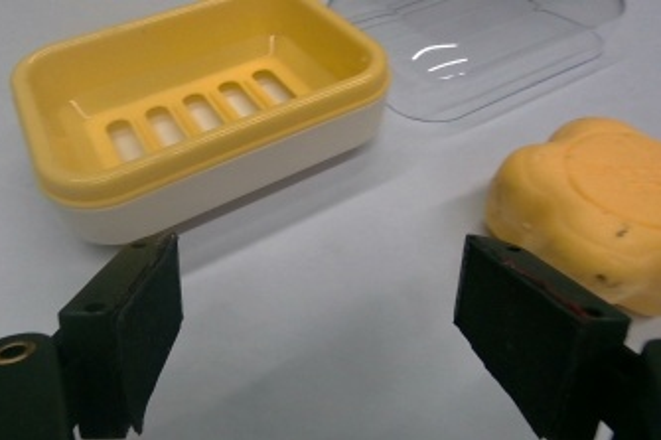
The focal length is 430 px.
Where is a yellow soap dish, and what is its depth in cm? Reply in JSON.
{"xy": [184, 105], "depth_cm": 18.9}
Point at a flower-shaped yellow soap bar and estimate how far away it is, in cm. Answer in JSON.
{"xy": [592, 196], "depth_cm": 11.5}
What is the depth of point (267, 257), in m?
0.15
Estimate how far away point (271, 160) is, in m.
0.15
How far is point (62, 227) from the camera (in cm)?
16.2
